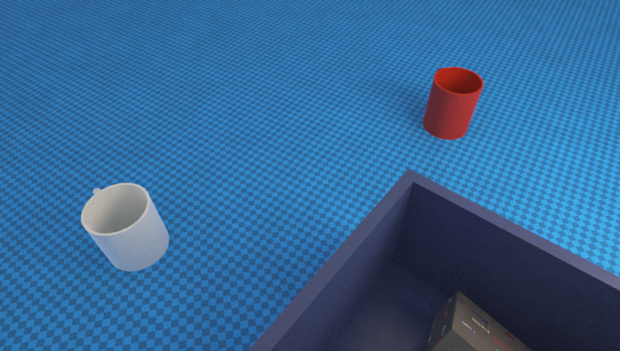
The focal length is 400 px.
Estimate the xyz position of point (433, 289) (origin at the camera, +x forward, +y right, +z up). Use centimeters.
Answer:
(51.8, 16.1, -14.9)

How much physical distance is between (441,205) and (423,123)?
35.0 centimetres

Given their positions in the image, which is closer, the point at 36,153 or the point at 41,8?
the point at 36,153

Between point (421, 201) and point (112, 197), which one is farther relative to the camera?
point (112, 197)

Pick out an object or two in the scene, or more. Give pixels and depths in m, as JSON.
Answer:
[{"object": "mug", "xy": [118, 216], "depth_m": 0.570}]

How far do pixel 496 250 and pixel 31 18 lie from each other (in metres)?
1.234

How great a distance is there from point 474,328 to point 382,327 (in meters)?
0.130

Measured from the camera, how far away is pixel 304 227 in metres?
0.590

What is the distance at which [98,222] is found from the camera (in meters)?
0.538

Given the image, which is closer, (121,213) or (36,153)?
(121,213)

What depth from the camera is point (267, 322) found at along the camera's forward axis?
0.496 metres

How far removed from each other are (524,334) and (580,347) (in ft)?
0.188

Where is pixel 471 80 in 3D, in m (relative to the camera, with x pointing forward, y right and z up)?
(0.689, 0.280, 0.166)

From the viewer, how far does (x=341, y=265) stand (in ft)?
1.174

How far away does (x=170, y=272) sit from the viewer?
545mm

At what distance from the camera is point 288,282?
53.1cm

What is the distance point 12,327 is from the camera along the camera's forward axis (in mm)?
497

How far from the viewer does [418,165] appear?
670 mm
